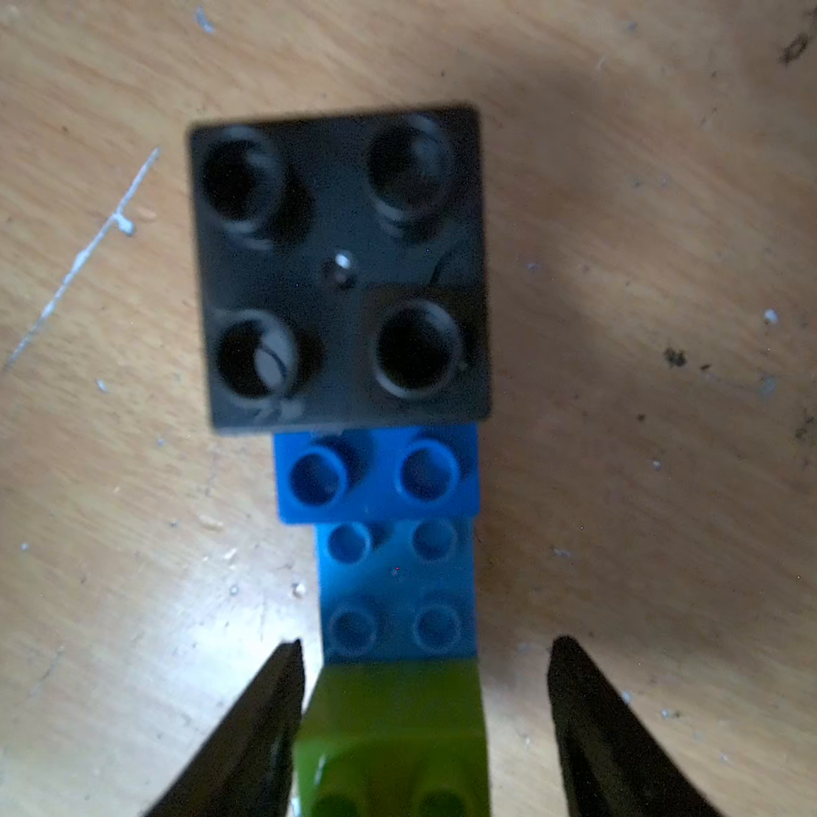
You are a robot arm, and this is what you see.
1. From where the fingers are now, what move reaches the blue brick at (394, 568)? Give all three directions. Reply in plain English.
It's 4 mm left, 26 mm up and 0 mm back.
